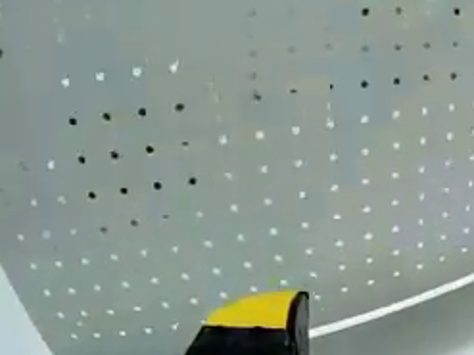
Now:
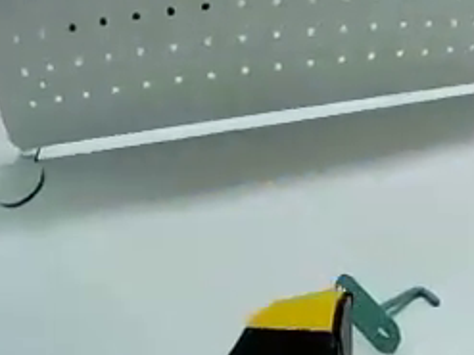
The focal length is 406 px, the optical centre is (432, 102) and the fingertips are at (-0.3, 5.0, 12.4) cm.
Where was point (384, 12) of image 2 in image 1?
[376, 222]
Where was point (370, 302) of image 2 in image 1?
out of view
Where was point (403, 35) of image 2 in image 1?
[398, 238]
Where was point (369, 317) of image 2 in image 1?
out of view
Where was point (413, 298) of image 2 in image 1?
out of view
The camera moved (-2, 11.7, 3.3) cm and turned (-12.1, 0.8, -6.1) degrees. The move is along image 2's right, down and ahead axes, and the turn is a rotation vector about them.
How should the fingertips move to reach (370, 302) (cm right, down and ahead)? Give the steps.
Same point in image 1: out of view, so can't triangulate
Estimated depth ~ 16.1 cm
Right of the camera ~ -2.7 cm
Down from the camera ~ 8.8 cm
From the fingertips = (right, down, depth) - fingertips = (-2.7, 8.8, 16.1) - (-0.3, 5.0, 12.4) = (-2.4, 3.8, 3.7) cm
Would closing now pinch that exact spot? no
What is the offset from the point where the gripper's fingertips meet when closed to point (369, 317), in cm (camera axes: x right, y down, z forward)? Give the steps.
Same point in image 1: out of view, so can't triangulate
Estimated depth ~ 16.1 cm
Right of the camera ~ -2.8 cm
Down from the camera ~ 9.6 cm
From the fingertips = (right, down, depth) - fingertips = (-2.8, 9.6, 16.1) - (-0.3, 5.0, 12.4) = (-2.5, 4.6, 3.7) cm
Would closing now pinch that exact spot? no
